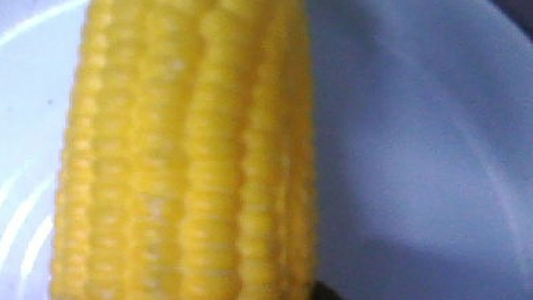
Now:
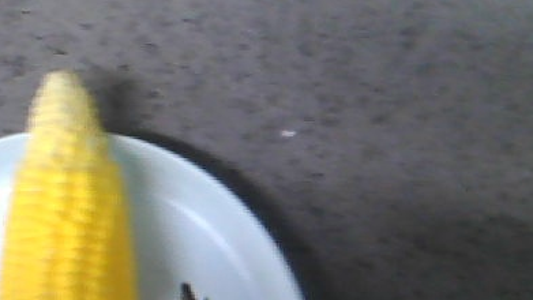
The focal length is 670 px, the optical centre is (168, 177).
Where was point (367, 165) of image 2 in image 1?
out of view
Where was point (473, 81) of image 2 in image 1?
out of view
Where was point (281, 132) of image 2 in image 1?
out of view
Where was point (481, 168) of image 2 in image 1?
out of view
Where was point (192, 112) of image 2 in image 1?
out of view
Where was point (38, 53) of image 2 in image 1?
out of view
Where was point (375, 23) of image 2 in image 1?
out of view
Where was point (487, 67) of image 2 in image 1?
out of view
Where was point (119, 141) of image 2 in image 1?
out of view
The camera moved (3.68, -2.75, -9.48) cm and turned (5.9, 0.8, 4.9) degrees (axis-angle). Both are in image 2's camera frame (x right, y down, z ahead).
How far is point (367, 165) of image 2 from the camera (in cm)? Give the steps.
Match in image 1: out of view, so can't triangulate
Depth ~ 23.9 cm
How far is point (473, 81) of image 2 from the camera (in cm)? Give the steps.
Match in image 1: out of view, so can't triangulate
Depth ~ 23.5 cm
